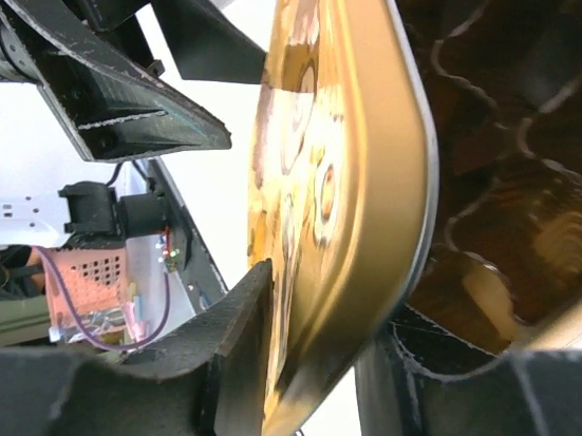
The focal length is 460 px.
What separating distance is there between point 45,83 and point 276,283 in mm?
165

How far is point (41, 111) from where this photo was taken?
2.749 ft

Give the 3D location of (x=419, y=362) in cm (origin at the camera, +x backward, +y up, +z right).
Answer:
(-7.0, -2.2, 2.0)

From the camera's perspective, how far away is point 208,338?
0.280 feet

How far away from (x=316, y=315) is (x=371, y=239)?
2.2 cm

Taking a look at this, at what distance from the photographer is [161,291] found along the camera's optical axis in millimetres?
827

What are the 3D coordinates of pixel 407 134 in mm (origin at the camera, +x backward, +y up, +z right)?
(-76, 14, 20)

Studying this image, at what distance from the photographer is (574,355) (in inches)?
1.31

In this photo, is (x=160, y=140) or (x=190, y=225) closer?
(x=160, y=140)

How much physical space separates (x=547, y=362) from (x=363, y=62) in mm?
62

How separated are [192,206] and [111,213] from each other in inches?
4.97

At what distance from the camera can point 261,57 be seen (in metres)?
0.275

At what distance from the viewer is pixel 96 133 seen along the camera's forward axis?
0.821 feet

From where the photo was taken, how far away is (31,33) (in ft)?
0.697

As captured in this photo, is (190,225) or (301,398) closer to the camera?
(301,398)

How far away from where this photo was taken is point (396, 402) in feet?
0.239

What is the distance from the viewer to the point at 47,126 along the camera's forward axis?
33.52 inches

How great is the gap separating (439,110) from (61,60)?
181mm

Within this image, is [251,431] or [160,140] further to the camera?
[160,140]

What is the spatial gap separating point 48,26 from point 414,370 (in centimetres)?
21.5

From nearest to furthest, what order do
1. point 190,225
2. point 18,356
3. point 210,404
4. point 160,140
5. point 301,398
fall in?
point 18,356
point 210,404
point 301,398
point 160,140
point 190,225

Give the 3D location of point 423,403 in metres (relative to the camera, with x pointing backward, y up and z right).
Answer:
(-0.055, -0.023, 0.016)

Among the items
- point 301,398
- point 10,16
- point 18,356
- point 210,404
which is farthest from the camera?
point 10,16
